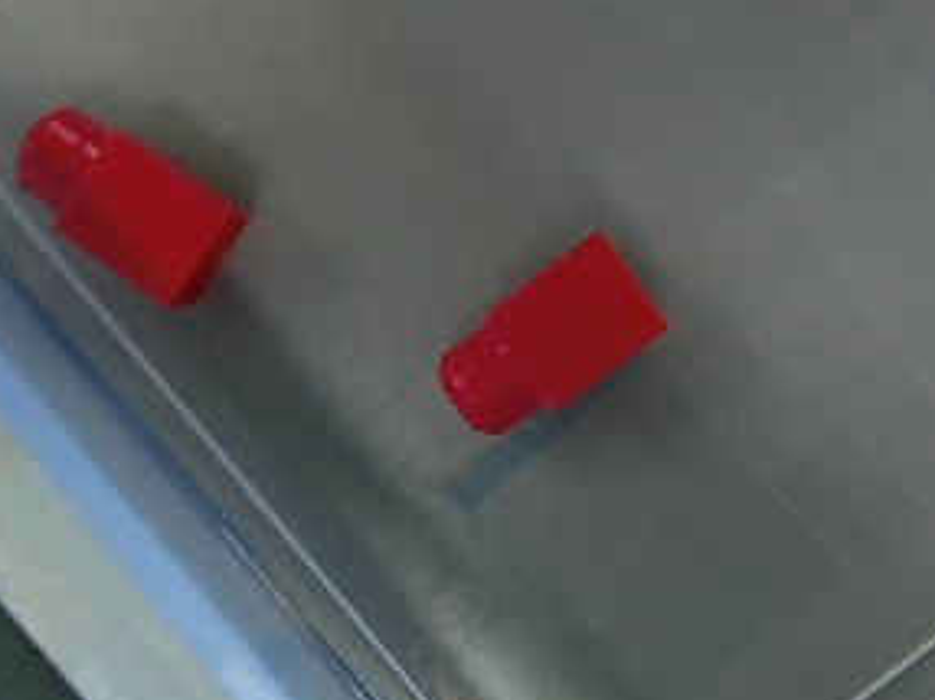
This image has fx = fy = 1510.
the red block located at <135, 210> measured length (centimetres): 6.0
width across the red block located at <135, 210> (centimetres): 3.1
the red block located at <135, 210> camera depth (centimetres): 38.8
